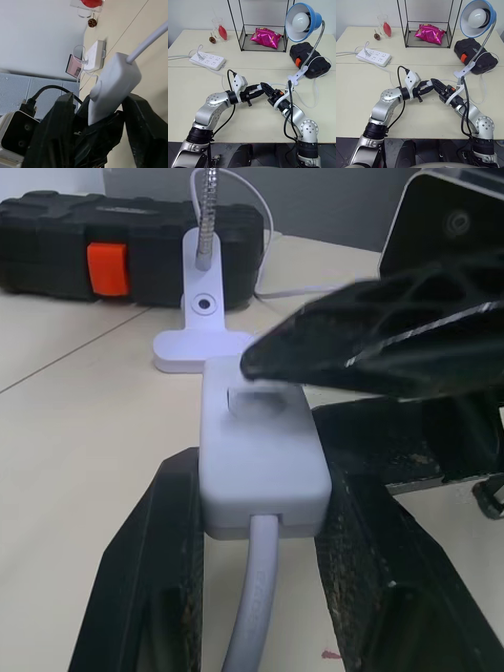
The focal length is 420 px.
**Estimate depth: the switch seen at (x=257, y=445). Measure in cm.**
8.1 centimeters

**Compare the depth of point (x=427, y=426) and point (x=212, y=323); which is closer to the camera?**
Point (x=427, y=426)

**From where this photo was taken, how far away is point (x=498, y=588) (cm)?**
17.6 centimeters

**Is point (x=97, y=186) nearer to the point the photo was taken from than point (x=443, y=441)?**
No

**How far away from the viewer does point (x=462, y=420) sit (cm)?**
11.7 centimeters

